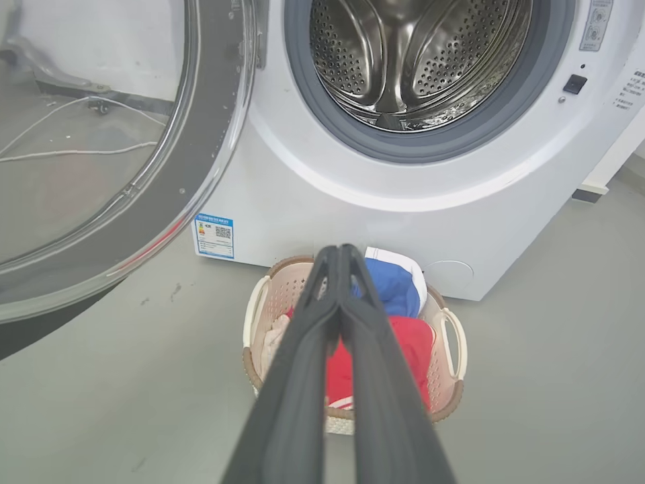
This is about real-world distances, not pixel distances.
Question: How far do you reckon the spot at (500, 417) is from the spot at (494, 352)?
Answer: ~13.0 centimeters

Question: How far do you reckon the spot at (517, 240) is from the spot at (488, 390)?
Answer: ~28.5 centimeters

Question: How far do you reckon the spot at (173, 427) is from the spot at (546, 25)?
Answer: ~72.1 centimeters

